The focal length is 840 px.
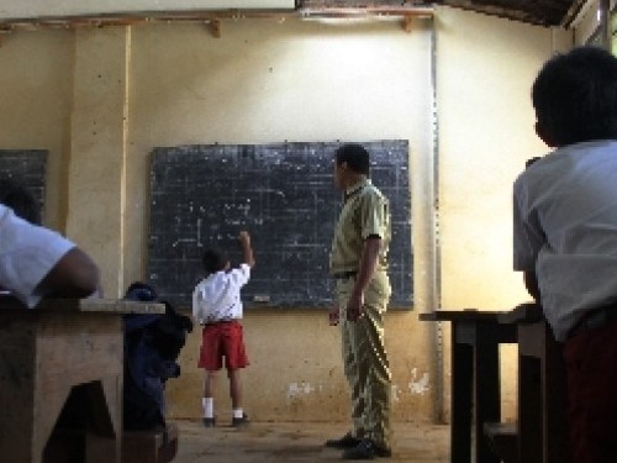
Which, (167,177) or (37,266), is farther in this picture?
(167,177)

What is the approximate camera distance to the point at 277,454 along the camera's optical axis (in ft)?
13.9

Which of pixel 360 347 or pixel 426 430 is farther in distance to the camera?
pixel 426 430

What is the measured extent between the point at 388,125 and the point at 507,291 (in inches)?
59.3

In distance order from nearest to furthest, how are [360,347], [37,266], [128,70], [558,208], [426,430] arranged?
1. [37,266]
2. [558,208]
3. [360,347]
4. [426,430]
5. [128,70]

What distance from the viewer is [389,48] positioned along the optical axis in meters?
6.50

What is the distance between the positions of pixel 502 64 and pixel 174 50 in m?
2.51

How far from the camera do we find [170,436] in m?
2.32

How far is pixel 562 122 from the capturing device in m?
1.74

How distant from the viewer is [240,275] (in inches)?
226

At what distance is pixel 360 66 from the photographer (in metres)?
6.49

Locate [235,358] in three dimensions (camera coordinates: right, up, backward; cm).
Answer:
(-49, -85, -564)

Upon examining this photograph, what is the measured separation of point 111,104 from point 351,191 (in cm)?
289

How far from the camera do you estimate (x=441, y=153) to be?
6.31 metres

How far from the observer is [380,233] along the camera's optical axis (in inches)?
158

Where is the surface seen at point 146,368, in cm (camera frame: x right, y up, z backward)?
(-45, -38, -229)

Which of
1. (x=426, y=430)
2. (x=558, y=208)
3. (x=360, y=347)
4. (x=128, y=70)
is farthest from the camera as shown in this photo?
(x=128, y=70)

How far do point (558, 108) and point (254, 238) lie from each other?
461 cm

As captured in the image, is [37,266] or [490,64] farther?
[490,64]

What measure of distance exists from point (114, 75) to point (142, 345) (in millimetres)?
4590

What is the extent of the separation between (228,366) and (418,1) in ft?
10.1

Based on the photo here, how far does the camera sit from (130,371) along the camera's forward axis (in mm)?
2257

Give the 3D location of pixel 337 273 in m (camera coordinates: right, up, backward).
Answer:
(0.14, -0.21, -4.26)
